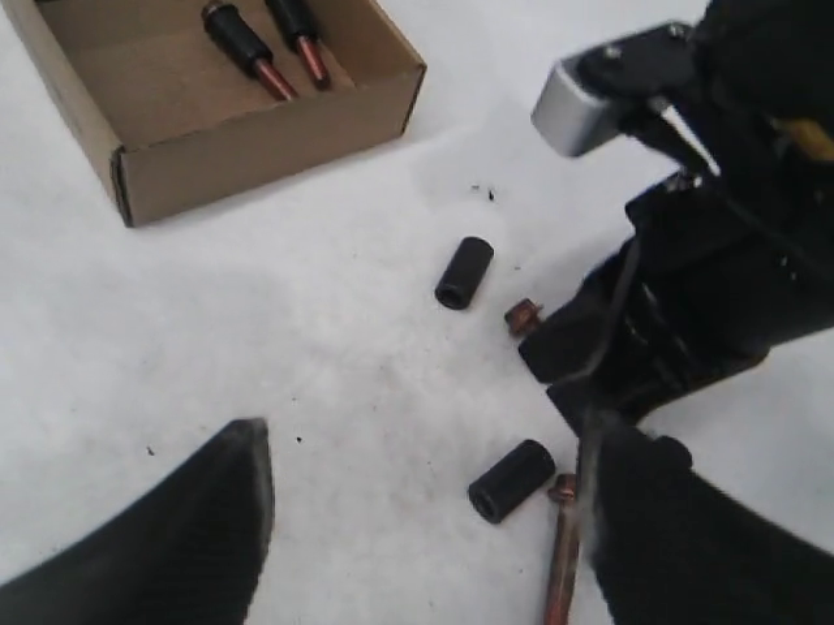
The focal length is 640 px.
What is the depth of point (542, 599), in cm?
24.0
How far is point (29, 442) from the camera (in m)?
0.223
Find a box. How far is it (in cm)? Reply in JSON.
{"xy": [262, 142], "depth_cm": 27.7}
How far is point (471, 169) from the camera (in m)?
0.345
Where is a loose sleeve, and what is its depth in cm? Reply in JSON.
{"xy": [510, 482], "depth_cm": 24.5}
